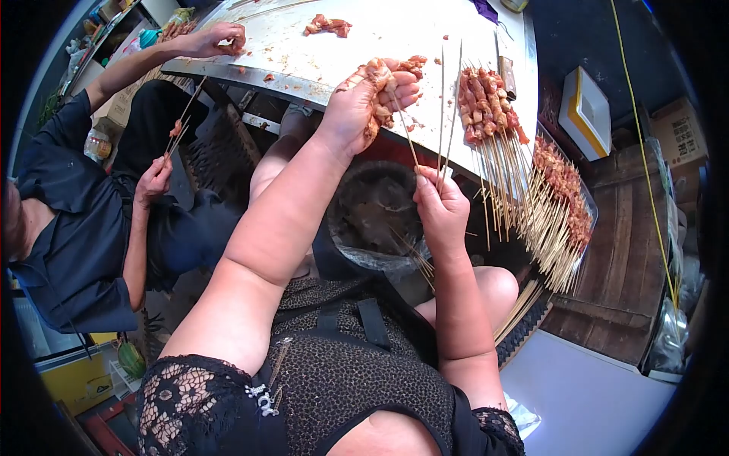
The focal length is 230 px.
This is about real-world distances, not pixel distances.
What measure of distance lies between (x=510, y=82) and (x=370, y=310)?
0.480m

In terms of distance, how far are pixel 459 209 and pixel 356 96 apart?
186 mm

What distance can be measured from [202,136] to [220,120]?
3.29 inches

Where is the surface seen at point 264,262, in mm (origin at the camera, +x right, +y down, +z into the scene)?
(-115, 49, 257)

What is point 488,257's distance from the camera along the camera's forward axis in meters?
0.779

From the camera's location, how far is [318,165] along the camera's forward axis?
0.260m

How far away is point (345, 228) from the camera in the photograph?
57.5 cm

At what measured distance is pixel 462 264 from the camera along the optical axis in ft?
0.961

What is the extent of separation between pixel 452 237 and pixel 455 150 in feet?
0.447

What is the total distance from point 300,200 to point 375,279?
0.285 m

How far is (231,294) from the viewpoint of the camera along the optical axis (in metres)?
0.209

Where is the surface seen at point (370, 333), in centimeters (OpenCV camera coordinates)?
(1.3, 17.2, 32.7)

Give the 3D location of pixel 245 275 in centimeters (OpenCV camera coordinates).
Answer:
(-13.4, 6.4, 24.1)

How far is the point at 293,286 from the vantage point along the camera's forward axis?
1.161 ft

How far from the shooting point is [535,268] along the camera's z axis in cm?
57.3

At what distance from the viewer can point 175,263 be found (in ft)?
1.179

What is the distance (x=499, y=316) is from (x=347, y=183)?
1.470 ft

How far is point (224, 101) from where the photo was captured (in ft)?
1.927
